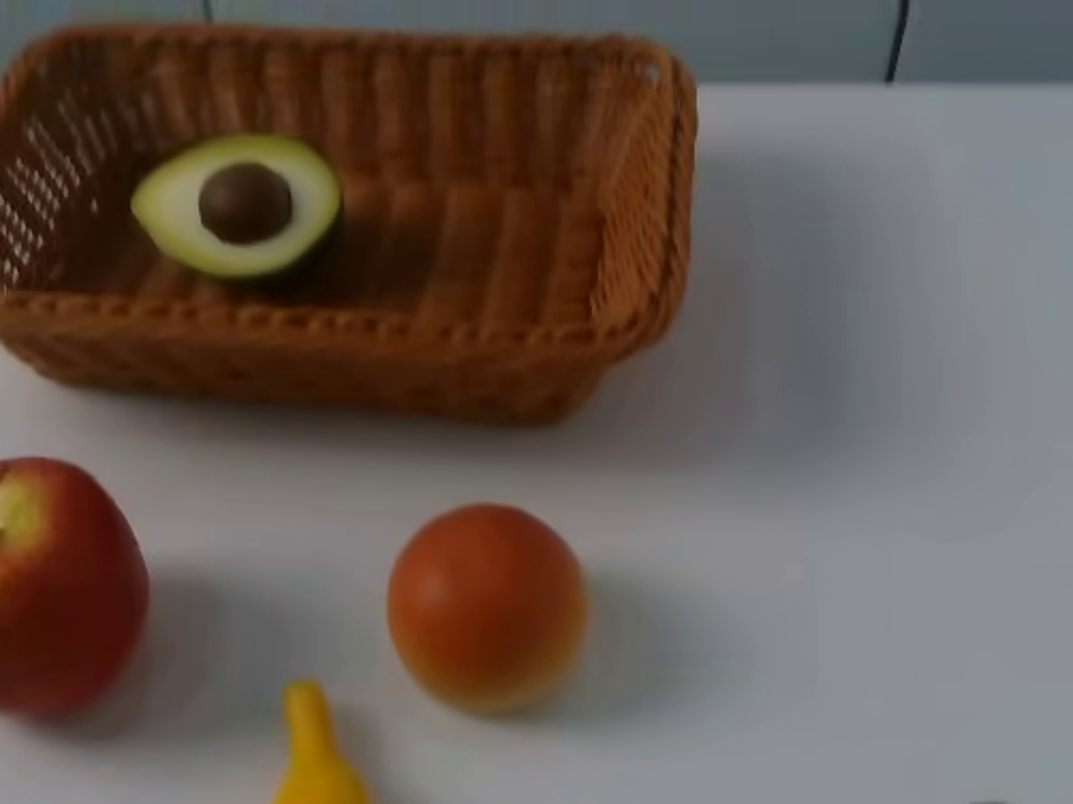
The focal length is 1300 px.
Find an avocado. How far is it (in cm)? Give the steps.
Location: (240, 208)
Edges: (133, 207), (340, 207)
Size in pixels = 340 - 133 = 207 px
Actual size ≈ 9.0 cm
Distance from the camera = focal length * actual size / size in pixels = 1300 * 9.0 / 207 = 56.5 cm
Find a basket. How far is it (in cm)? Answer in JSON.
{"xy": [558, 255], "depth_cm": 56.7}
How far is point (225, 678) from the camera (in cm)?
44.6
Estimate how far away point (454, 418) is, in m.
0.513
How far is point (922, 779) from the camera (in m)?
0.407
